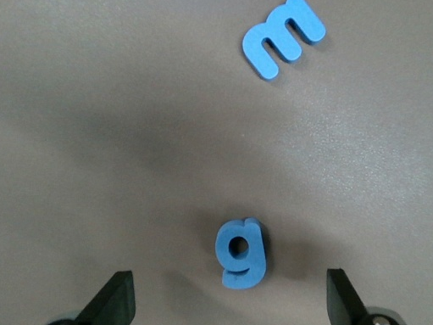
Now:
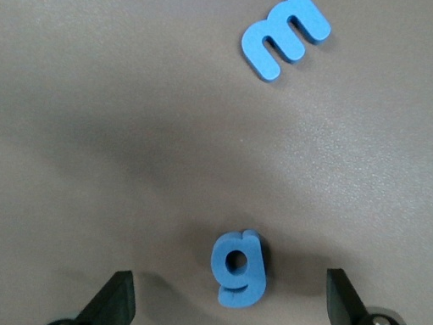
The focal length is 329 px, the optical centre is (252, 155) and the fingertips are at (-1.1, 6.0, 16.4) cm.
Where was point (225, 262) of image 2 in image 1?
[228, 247]
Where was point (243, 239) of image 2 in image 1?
[245, 226]
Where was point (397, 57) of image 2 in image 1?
[389, 56]
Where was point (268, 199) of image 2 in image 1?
[268, 190]
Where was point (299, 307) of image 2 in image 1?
[297, 289]
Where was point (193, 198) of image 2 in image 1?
[199, 188]
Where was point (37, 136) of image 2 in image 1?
[55, 132]
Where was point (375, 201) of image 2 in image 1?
[368, 191]
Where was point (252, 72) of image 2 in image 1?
[253, 71]
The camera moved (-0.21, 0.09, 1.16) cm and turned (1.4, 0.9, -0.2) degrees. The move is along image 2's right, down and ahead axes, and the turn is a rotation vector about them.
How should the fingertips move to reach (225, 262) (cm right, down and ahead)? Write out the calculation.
In image 1: (228, 247)
Lens distortion: small
With the camera's turn undone = (228, 247) rotated by (-1.4, -0.9, 0.2) degrees = (222, 256)
Parallax in y = 256 - 262 = -6 px, too small to triangulate
Depth by eye ~ 14.8 cm
Right of the camera = (x - centre x) * depth / focal length = (225 - 252) * 14.8 / 329 = -1.2 cm
Down from the camera = (y - centre y) * depth / focal length = (262 - 155) * 14.8 / 329 = 4.8 cm
From the fingertips = (right, down, depth) - fingertips = (-1.2, 4.8, 14.8) - (-1.1, 6.0, 16.4) = (-0.1, -1.2, -1.6) cm
Between the fingers? maybe
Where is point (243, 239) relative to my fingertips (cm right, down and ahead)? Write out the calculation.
In image 1: (245, 226)
Lens distortion: small
With the camera's turn undone = (245, 226) rotated by (-1.4, -0.9, 0.2) degrees = (240, 234)
Parallax in y = 234 - 239 = -5 px, too small to triangulate
Depth by eye ~ 14.7 cm
Right of the camera = (x - centre x) * depth / focal length = (243 - 252) * 14.7 / 329 = -0.4 cm
Down from the camera = (y - centre y) * depth / focal length = (239 - 155) * 14.7 / 329 = 3.8 cm
From the fingertips = (right, down, depth) - fingertips = (-0.4, 3.8, 14.7) - (-1.1, 6.0, 16.4) = (0.7, -2.2, -1.7) cm
Between the fingers? no
